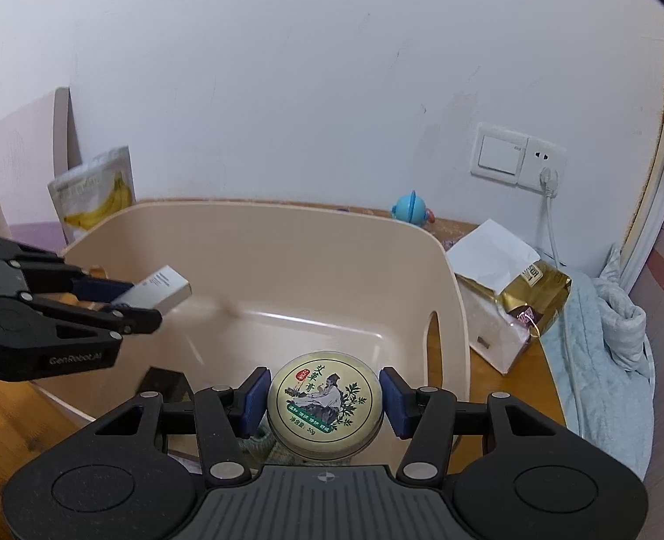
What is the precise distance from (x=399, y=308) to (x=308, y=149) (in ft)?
1.114

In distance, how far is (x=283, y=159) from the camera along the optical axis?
0.526 m

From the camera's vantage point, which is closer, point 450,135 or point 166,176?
point 450,135

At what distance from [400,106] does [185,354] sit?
17.45 inches

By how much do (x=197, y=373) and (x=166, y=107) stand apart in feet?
1.565

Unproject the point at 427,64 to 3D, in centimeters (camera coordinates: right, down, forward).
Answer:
(14.2, -31.0, 40.5)

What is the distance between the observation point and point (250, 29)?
39.9 centimetres

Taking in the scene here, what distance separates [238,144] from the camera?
1.696ft

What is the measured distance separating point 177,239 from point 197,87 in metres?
0.335

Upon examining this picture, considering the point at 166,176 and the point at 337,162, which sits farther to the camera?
the point at 166,176

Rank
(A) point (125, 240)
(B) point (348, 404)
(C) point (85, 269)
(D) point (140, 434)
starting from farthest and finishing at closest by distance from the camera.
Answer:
(A) point (125, 240) > (C) point (85, 269) > (B) point (348, 404) > (D) point (140, 434)

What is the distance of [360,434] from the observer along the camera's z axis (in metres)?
0.108

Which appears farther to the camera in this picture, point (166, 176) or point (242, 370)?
point (166, 176)

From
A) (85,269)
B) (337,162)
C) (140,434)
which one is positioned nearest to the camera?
(140,434)

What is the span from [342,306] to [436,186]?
12.46 inches

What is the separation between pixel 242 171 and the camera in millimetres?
545

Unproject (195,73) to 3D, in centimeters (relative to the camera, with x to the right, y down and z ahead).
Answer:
(-22.5, -33.7, 44.6)

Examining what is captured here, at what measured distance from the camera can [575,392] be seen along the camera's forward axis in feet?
0.990

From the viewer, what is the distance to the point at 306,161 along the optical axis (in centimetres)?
52.3

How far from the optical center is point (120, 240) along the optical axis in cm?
27.5

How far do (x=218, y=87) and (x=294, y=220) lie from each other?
0.359 metres

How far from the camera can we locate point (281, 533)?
38mm

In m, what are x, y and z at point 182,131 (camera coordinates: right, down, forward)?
(-0.264, -0.255, 0.508)
